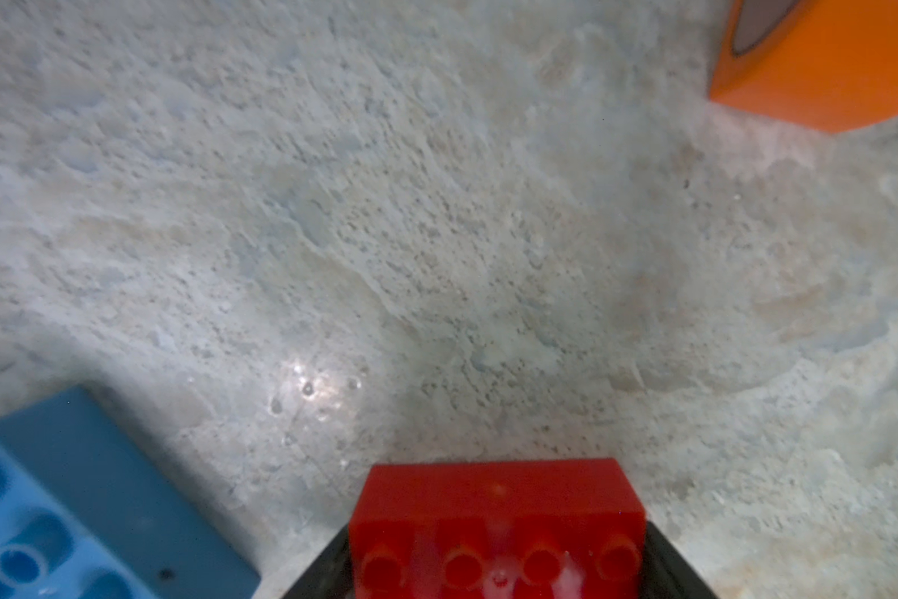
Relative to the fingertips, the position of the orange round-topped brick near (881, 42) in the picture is higher.
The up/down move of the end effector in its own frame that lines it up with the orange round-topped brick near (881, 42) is 9.8cm up.
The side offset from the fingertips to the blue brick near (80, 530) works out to 8.7cm to the left.
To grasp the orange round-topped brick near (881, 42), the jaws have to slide right.
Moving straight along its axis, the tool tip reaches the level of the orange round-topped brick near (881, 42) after 1.1cm.
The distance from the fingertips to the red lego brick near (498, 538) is 1.7cm.
